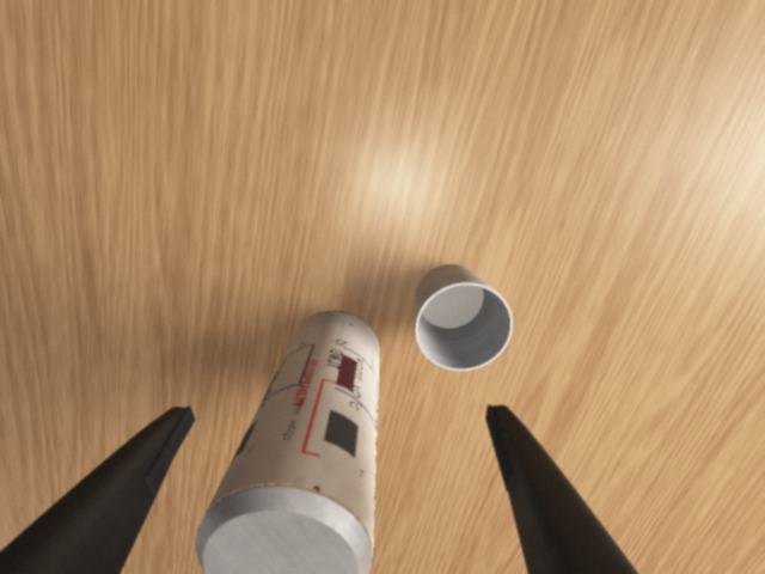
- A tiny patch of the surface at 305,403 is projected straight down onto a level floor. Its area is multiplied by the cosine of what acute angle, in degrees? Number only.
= 90
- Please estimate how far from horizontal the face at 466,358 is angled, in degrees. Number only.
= 87
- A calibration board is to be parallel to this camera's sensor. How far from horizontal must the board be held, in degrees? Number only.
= 19
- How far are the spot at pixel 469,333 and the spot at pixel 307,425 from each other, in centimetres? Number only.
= 11.9
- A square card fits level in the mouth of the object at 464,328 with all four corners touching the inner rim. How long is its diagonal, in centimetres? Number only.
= 4.5
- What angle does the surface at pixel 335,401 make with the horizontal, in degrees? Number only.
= 90
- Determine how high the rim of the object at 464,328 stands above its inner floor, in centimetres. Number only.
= 4.1
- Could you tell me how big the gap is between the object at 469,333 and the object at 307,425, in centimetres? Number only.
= 2.6
